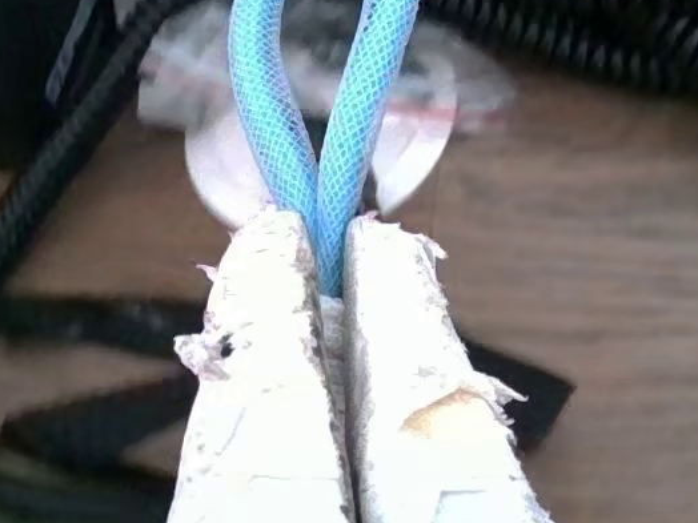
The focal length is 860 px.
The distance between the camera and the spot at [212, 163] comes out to 0.39 metres.
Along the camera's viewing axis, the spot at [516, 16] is 0.35 metres out.
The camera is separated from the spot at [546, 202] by 0.34 metres.
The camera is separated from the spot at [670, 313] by 0.32 metres.
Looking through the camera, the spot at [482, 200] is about 0.35 metres away.
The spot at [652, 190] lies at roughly 0.34 metres from the camera.
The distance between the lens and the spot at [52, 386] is 0.37 metres.
